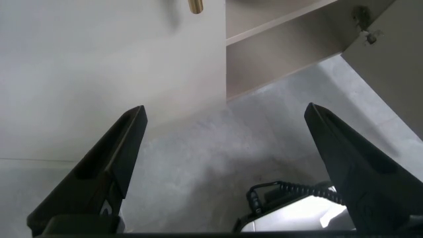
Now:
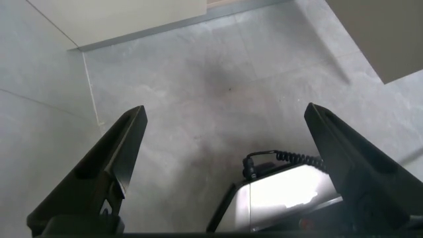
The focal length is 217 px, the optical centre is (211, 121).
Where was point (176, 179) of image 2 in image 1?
[179, 216]
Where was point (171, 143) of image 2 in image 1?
[170, 180]
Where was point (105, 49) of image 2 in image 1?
hidden
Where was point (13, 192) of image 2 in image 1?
out of view
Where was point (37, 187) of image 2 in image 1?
out of view
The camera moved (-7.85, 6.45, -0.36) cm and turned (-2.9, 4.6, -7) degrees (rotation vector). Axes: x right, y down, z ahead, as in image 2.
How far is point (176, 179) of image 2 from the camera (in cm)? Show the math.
In image 1: (179, 216)
Lens distortion: small
Without the rotation = (179, 216) rotated by (2.9, -4.6, 7) degrees = (151, 199)
Parallax in x = 151 − 176 = -25 px
Pixels from centre = 151 − 211 = -60 px
Depth = (focal length × move right − pixels from centre × move ahead) ÷ parallax = (217 × (-7.85) − (-60) × (-0.36)) ÷ (-25) = (-1703.45 − 21.6) ÷ (-25) = -1725.05 ÷ (-25) = 69.0 cm
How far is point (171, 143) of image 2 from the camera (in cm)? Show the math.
In image 1: (170, 180)
Lens distortion: small
Without the rotation = (170, 180) rotated by (2.9, -4.6, 7) degrees = (146, 163)
Parallax in x = 146 − 171 = -25 px
Pixels from centre = 146 − 211 = -65 px
Depth = (focal length × move right − pixels from centre × move ahead) ÷ parallax = (217 × (-7.85) − (-65) × (-0.36)) ÷ (-25) = (-1703.45 − 23.4) ÷ (-25) = -1726.85 ÷ (-25) = 69.1 cm
